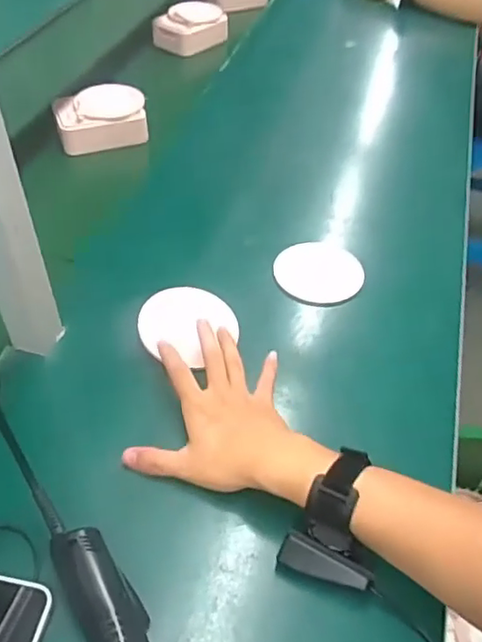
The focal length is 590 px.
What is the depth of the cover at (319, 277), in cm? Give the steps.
Edges: (272, 273), (364, 273)
Real size ≈ 10.6 cm
Size in the image = 364 - 272 = 92 px
Depth = focal length × real size / size in the image = 590 × 10.6 / 92 = 68.0 cm
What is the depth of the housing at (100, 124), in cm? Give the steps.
Edges: (56, 127), (145, 109)
Real size ≈ 13.4 cm
Size in the image = √((145 - 56)² + (127 - 109)²) = 91 px
Depth = focal length × real size / size in the image = 590 × 13.4 / 91 = 86.9 cm
